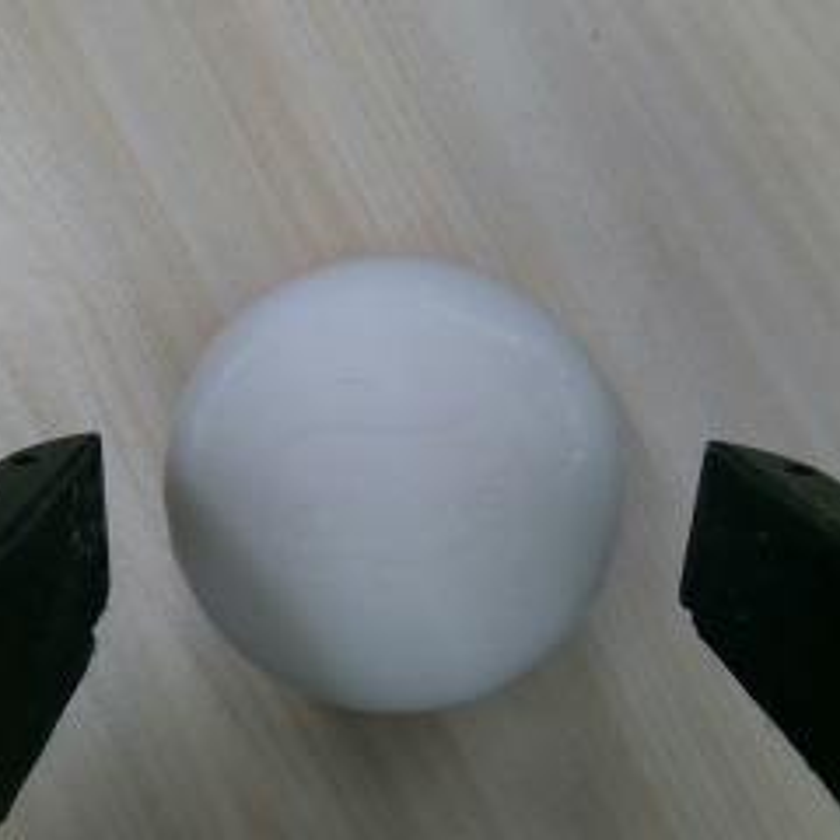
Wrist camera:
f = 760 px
Input: How far away does the round white soap sit from the point where this was shot?
Output: 10.4 cm.
Input: Estimate the round white soap's real width, not how big it looks in the image.
Output: 6.4 cm.
